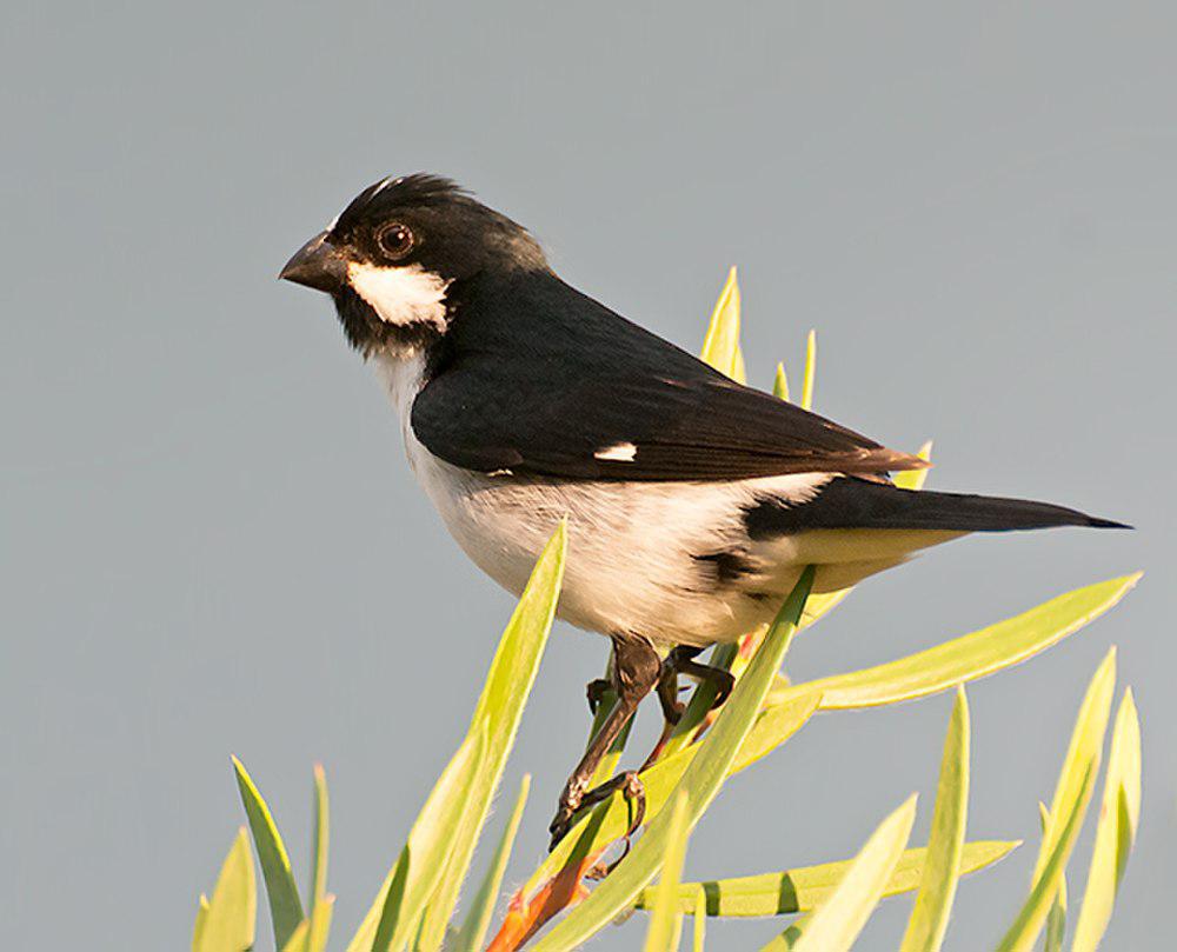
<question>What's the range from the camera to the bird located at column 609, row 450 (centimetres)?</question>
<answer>28.7 centimetres.</answer>
